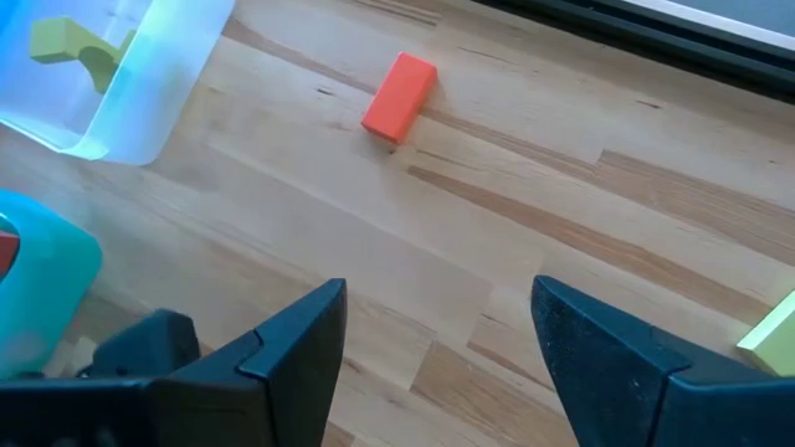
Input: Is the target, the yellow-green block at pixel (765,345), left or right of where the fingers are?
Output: right
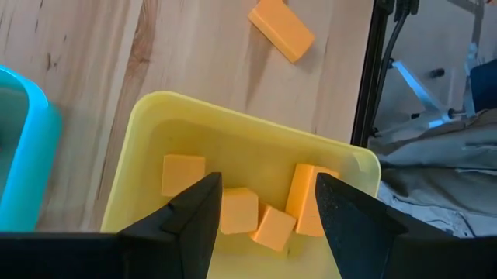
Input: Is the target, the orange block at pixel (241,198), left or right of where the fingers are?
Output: left
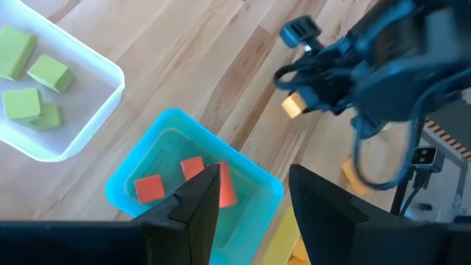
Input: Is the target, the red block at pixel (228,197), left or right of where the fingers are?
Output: left
